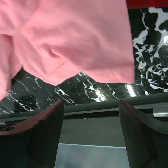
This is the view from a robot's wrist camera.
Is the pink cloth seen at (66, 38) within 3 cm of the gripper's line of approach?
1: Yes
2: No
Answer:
2: No
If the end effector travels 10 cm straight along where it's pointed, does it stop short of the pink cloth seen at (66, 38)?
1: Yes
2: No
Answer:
2: No
